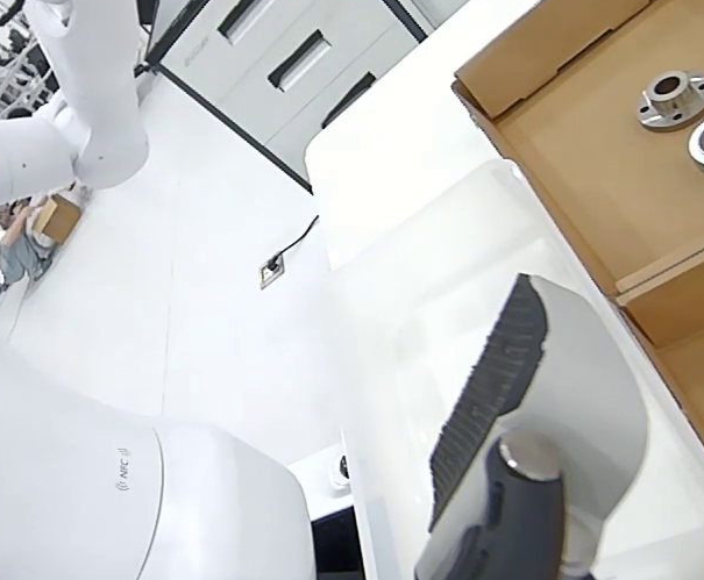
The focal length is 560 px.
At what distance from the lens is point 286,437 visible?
1666mm

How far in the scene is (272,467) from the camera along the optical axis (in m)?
0.58

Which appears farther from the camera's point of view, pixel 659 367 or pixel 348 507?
pixel 348 507

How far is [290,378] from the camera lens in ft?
5.90

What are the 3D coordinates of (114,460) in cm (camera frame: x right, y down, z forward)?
(-20.1, 14.4, 43.5)

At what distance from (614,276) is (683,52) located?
0.22 meters

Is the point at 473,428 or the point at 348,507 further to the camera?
the point at 348,507

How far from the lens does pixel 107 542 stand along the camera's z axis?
404 mm

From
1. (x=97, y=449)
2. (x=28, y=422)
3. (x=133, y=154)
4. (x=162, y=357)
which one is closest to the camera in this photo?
(x=28, y=422)

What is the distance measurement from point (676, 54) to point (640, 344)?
0.32 m

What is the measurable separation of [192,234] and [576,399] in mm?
2951

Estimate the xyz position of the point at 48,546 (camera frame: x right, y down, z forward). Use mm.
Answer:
(-224, 190, 370)

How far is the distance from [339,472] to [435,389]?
1.745 feet

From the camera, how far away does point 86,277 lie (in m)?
3.57

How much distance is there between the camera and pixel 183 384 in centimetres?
227.5

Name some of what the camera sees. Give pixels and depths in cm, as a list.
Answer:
- hub (670,98): 48.5 cm

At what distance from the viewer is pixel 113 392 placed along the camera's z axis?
2630mm

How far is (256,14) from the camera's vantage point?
0.93 meters
